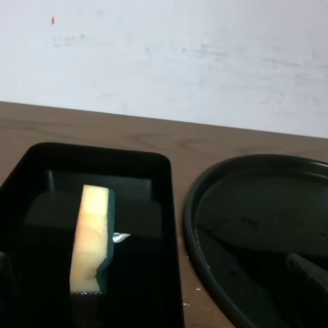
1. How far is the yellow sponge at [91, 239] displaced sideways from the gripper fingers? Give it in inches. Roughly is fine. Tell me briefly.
From here, 2 inches to the left.
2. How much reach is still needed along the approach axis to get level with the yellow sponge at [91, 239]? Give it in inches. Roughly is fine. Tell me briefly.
Something like 5 inches.
